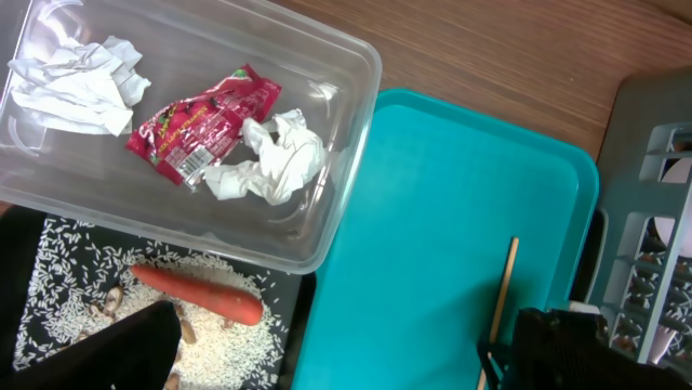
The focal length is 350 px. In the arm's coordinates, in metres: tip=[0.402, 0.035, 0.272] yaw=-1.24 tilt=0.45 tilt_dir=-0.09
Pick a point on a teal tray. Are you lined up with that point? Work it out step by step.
Teal tray: at (469, 182)
Spot straight below the gripper: (295, 214)
Error right in the picture ≈ 0.197 m
Error up in the picture ≈ 0.035 m
Picture right, in the arm's axes = (cos(yaw), sin(yaw)) = (cos(-1.24), sin(-1.24)) = (0.325, -0.946)
Picture up, in the arm's axes = (-sin(yaw), cos(yaw)) = (0.946, 0.325)
Move = error right × picture right + error up × picture up = 0.197 × (0.325, -0.946) + 0.035 × (0.946, 0.325) = (0.097, -0.175) m
New position = tip + move = (0.402, 0.035) + (0.097, -0.175) = (0.499, -0.140) m
Length of the move = √(0.097² + (-0.175)²) = 0.200 m
Lined up (within 0.02 m)? 0.200 ≥ 0.02, so no
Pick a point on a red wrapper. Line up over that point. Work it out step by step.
Red wrapper: at (188, 137)
Spot straight below the gripper: (295, 214)
Error right in the picture ≈ -0.098 m
Error up in the picture ≈ 0.075 m
Picture right, in the arm's axes = (cos(yaw), sin(yaw)) = (cos(-1.24), sin(-1.24)) = (0.325, -0.946)
Picture up, in the arm's axes = (-sin(yaw), cos(yaw)) = (0.946, 0.325)
Move = error right × picture right + error up × picture up = -0.098 × (0.325, -0.946) + 0.075 × (0.946, 0.325) = (0.039, 0.117) m
New position = tip + move = (0.402, 0.035) + (0.039, 0.117) = (0.441, 0.152) m
Length of the move = √(0.039² + 0.117²) = 0.123 m
Lined up before moving (within 0.02 m)? 0.123 ≥ 0.02, so no
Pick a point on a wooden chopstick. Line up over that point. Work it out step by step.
Wooden chopstick: at (515, 239)
Spot straight below the gripper: (295, 214)
Error right in the picture ≈ 0.256 m
Error up in the picture ≈ -0.032 m
Picture right, in the arm's axes = (cos(yaw), sin(yaw)) = (cos(-1.24), sin(-1.24)) = (0.325, -0.946)
Picture up, in the arm's axes = (-sin(yaw), cos(yaw)) = (0.946, 0.325)
Move = error right × picture right + error up × picture up = 0.256 × (0.325, -0.946) + (-0.032) × (0.946, 0.325) = (0.053, -0.253) m
New position = tip + move = (0.402, 0.035) + (0.053, -0.253) = (0.455, -0.218) m
Length of the move = √(0.053² + (-0.253)²) = 0.258 m
Lined up before moving (within 0.02 m)? 0.258 ≥ 0.02, so no
